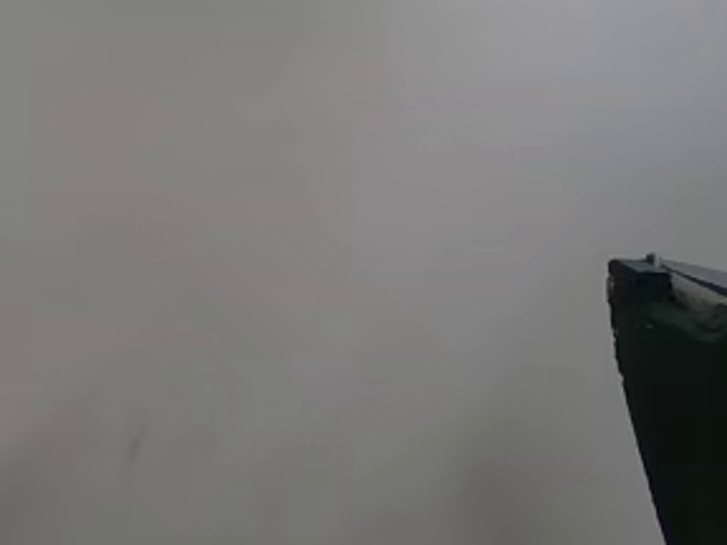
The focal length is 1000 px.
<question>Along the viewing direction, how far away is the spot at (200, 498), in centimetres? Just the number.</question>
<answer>14.9</answer>
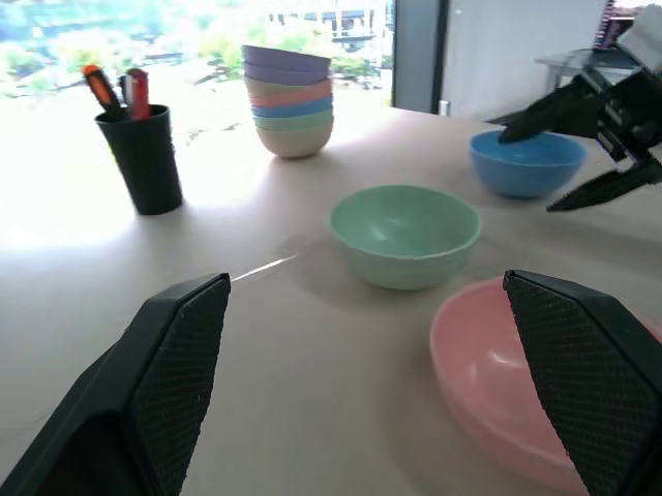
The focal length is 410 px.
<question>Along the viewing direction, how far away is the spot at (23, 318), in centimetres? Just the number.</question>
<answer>34.7</answer>
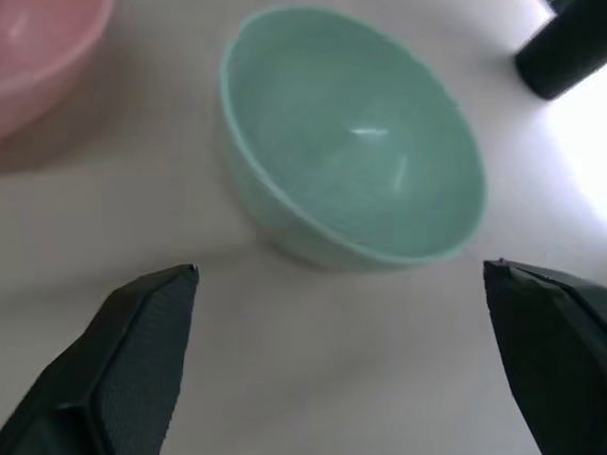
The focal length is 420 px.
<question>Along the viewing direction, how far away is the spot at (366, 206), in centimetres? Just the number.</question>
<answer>22.7</answer>
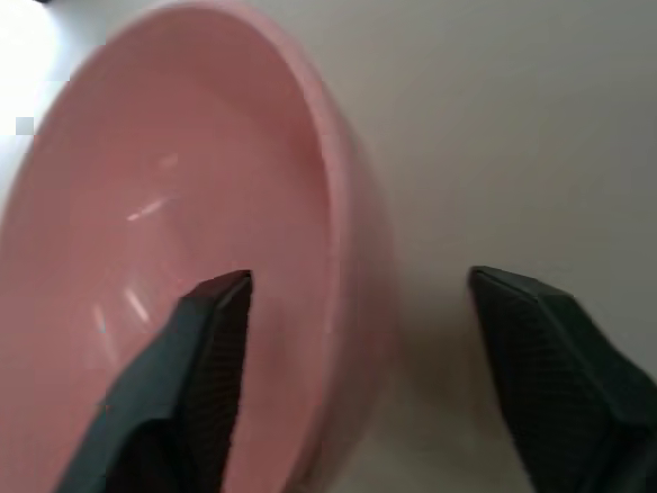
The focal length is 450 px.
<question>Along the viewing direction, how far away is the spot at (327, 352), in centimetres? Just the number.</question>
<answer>6.2</answer>
